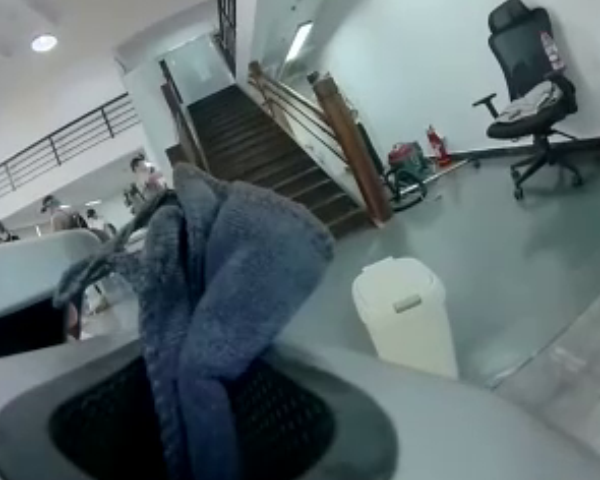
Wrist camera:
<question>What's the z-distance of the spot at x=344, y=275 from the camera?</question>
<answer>Roughly 217.6 centimetres from the viewpoint.</answer>
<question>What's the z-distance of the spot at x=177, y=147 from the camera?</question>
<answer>Roughly 225.1 centimetres from the viewpoint.</answer>
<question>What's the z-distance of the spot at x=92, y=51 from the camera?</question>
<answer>Roughly 497.9 centimetres from the viewpoint.</answer>
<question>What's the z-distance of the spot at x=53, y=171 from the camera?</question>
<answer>Roughly 536.2 centimetres from the viewpoint.</answer>
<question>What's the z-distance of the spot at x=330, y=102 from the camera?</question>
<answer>Roughly 246.6 centimetres from the viewpoint.</answer>
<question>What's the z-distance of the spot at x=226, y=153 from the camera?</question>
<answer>Roughly 415.8 centimetres from the viewpoint.</answer>
